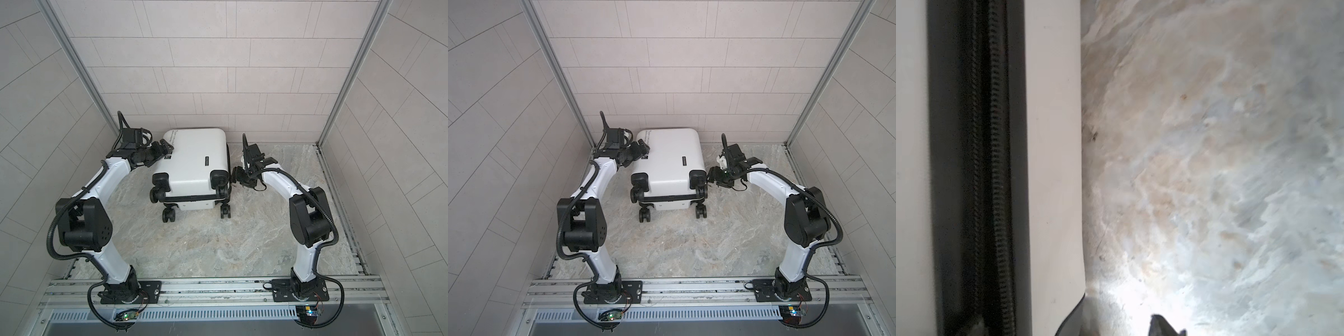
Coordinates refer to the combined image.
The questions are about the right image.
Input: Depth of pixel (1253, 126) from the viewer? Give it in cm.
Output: 17.0 cm
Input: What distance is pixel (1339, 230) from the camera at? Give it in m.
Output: 0.163 m
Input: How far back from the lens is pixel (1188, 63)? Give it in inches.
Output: 6.9 in
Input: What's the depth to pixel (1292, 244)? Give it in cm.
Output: 16.9 cm
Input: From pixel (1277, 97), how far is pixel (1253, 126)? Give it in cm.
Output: 1.7 cm
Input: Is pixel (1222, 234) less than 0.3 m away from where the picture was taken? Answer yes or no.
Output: yes
